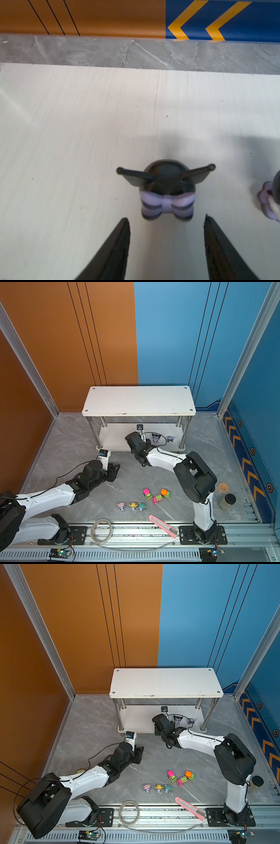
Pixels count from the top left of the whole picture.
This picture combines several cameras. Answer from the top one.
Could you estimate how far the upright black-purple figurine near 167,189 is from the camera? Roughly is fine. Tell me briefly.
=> Depth: 9 cm.
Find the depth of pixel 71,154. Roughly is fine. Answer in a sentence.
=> I'd say 16 cm.
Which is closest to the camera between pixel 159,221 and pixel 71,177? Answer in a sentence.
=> Pixel 159,221 is closer to the camera.
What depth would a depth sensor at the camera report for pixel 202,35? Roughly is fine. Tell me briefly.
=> Estimated at 33 cm.
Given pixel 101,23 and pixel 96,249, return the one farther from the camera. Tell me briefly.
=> pixel 101,23
